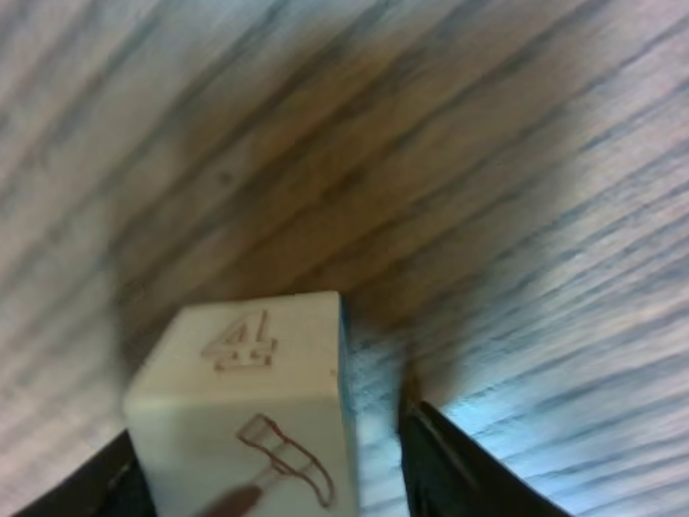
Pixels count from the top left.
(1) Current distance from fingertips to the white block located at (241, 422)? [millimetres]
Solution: 30 millimetres
